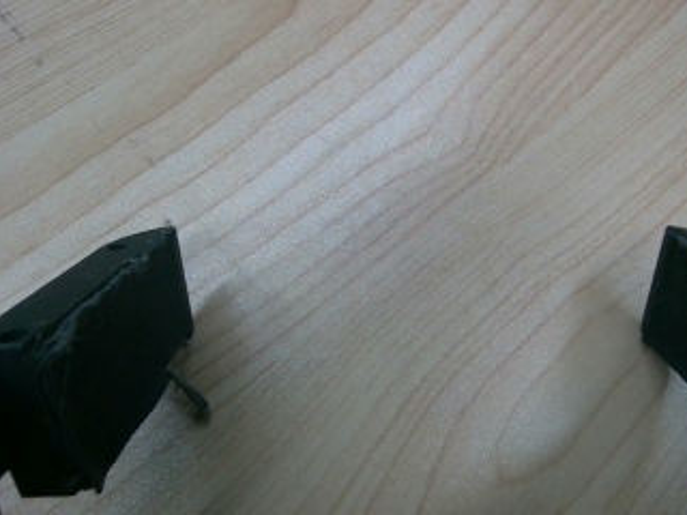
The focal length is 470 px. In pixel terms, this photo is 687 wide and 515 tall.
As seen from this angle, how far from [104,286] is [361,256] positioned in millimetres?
50

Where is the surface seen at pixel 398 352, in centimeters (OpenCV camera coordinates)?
(1.1, 1.9, 9.2)

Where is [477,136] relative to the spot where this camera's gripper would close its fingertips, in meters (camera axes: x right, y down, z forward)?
(0.013, -0.031, 0.000)

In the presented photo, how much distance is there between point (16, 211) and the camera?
11.1 centimetres

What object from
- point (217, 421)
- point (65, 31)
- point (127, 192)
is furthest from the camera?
point (65, 31)

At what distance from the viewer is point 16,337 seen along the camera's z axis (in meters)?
0.059

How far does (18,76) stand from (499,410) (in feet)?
0.466

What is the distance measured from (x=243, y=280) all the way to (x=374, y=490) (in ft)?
0.160

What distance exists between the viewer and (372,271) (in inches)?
3.91

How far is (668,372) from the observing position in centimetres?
8.6

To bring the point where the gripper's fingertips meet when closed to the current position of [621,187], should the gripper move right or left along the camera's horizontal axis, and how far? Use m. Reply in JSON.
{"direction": "right", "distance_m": 0.045}

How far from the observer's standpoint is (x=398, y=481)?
0.273ft

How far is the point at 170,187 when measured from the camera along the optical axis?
0.111 meters

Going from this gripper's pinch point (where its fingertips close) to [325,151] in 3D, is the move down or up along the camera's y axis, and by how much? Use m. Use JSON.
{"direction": "up", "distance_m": 0.027}

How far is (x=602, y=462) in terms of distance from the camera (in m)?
0.081

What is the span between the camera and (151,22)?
0.132m

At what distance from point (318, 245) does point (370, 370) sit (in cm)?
2.9

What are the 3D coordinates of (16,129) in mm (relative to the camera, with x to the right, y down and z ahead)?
(-79, -31, 120)

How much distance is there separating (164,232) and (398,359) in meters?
0.049

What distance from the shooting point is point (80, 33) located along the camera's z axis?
13.2cm

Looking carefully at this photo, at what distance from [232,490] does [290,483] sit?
0.034 ft

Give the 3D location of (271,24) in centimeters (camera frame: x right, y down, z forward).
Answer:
(-1.9, -6.4, 12.9)

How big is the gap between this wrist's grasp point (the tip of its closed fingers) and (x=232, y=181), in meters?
0.049

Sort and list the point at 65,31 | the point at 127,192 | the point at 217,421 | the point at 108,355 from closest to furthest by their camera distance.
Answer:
1. the point at 108,355
2. the point at 217,421
3. the point at 127,192
4. the point at 65,31

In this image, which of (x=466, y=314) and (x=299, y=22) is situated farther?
(x=299, y=22)

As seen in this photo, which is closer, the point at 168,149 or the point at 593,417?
the point at 593,417

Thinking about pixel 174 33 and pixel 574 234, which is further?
pixel 174 33
